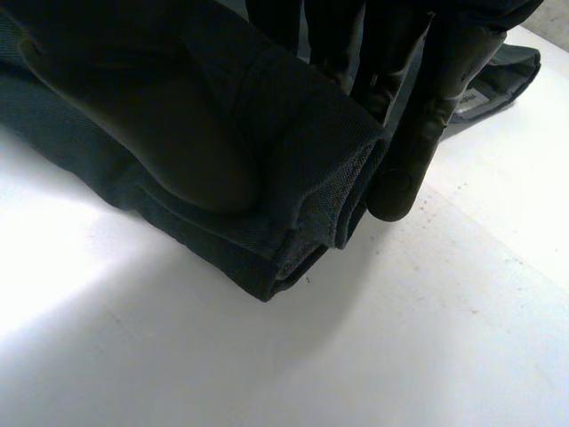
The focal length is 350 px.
**Question:** Pixel column 150, row 325 is how far from the camera? In mm, please. Format: JSON
**Answer:** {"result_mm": 122}

**Question:** Is pixel column 405, row 372 less than 70 mm out from the lens? Format: JSON
**Answer:** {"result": false}

**Question:** Report the point-to-point distance between pixel column 276, row 321 and pixel column 188, row 325. In mm, please. Format: JSON
**Answer:** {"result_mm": 32}

**Question:** If I'm looking through this camera, how far away is pixel column 180, row 312? In mm, please. Format: JSON
**Answer:** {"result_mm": 126}

**Question:** Tell me the distance between pixel column 150, row 325 and pixel column 84, row 227. In mm, please. Format: JSON
**Answer:** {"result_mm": 47}

